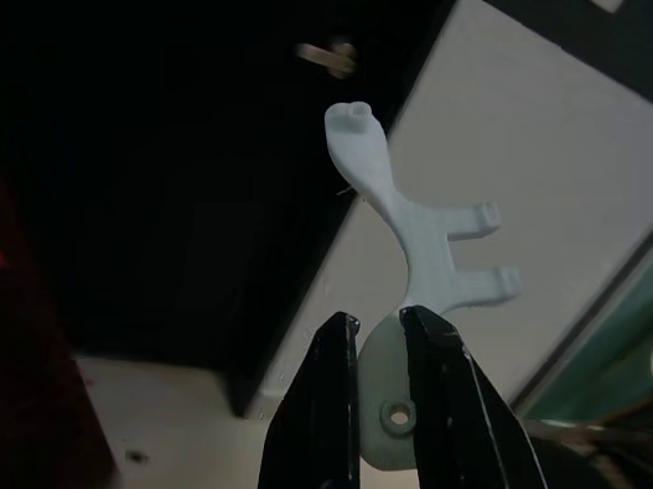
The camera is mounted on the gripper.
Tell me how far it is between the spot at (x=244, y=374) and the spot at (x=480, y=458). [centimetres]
I get 96.4 cm.

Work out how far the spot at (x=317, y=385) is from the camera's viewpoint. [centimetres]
Roughly 7.9 cm.

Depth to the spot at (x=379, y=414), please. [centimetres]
That's 8.8 cm.

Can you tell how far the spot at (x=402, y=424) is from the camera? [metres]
I'd say 0.087 m.

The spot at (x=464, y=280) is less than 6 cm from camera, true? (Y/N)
N

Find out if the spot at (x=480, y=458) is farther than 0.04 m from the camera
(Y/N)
Y

